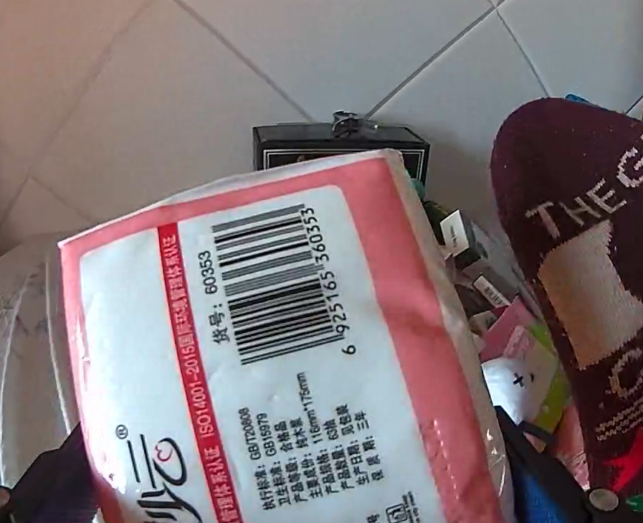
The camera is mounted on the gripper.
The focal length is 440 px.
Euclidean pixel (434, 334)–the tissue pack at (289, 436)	3.5cm
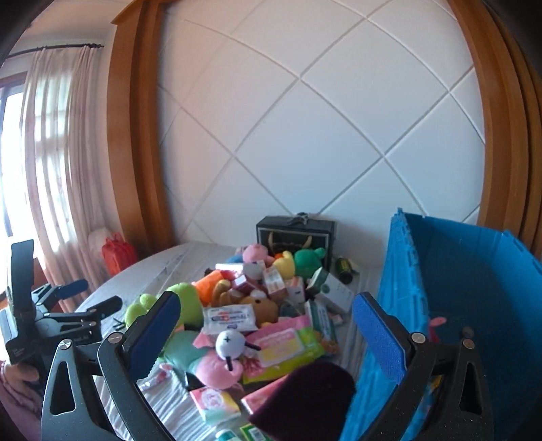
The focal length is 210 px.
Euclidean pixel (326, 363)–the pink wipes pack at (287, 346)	9.5cm
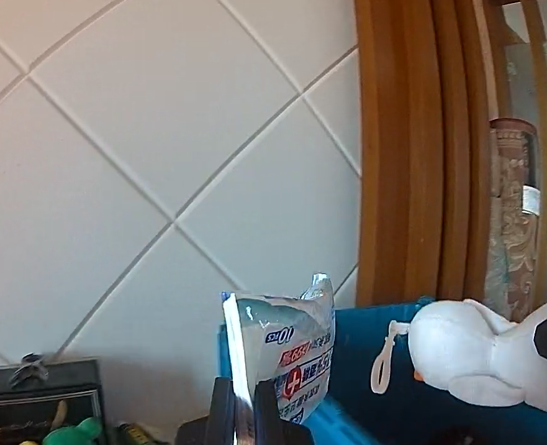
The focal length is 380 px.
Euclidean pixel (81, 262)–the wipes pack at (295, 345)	62.1cm
